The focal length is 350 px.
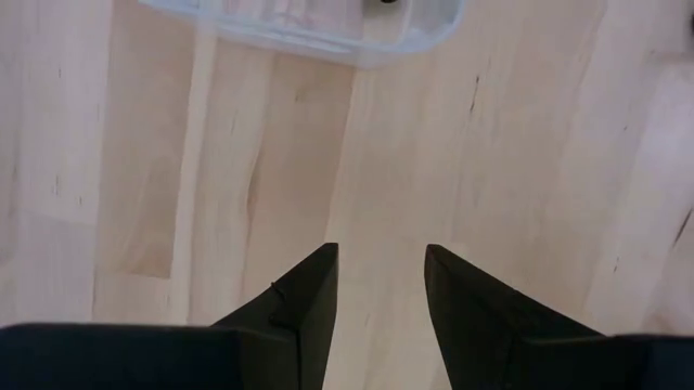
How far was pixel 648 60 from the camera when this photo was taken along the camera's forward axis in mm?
220

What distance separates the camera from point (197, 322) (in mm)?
229

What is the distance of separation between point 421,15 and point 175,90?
0.154 m

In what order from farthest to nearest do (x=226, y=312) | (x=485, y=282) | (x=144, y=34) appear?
(x=226, y=312), (x=144, y=34), (x=485, y=282)

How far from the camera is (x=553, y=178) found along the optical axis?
22.8cm

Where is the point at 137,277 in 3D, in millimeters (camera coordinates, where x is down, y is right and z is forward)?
(51, -136, 222)

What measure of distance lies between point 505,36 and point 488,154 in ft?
0.237

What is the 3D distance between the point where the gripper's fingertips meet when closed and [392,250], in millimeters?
122

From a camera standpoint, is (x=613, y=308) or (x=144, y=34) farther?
(x=613, y=308)

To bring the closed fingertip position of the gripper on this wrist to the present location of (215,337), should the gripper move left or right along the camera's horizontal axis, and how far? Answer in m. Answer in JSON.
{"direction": "left", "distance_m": 0.024}

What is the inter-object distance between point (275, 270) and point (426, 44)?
0.169 m

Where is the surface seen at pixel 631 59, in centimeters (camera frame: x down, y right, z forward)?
(-8.8, 17.8, 21.9)

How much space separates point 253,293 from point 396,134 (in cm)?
13.7

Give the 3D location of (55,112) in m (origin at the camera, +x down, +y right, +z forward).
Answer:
(-0.051, -0.174, 0.205)

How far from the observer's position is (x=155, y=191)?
0.706 ft

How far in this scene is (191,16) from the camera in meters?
0.202

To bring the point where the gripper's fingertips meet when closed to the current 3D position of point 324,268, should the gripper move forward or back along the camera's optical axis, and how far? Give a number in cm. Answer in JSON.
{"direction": "back", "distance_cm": 2.5}

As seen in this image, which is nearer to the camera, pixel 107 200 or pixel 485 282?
pixel 485 282

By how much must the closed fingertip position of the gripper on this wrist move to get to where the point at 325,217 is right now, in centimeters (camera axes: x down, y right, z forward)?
(-0.7, -2.6, 11.4)

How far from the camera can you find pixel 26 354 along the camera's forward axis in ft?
0.116

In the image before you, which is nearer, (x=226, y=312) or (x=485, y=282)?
(x=485, y=282)

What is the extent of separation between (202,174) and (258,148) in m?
0.038

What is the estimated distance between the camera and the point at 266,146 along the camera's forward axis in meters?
0.215

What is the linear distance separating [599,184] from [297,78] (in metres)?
0.207

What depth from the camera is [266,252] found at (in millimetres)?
225

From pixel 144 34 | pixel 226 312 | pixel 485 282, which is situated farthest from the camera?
pixel 226 312

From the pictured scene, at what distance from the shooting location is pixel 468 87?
217 mm
